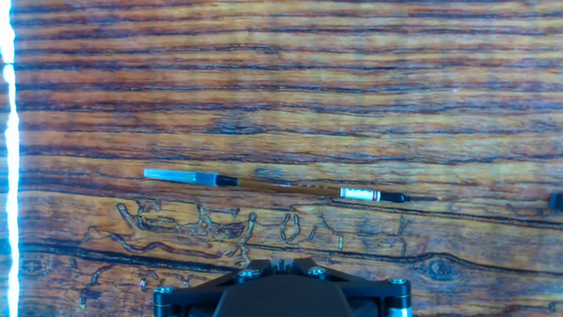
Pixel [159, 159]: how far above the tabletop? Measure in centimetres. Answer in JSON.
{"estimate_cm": 0.0}
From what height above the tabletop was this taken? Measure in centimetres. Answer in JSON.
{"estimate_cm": 37.8}
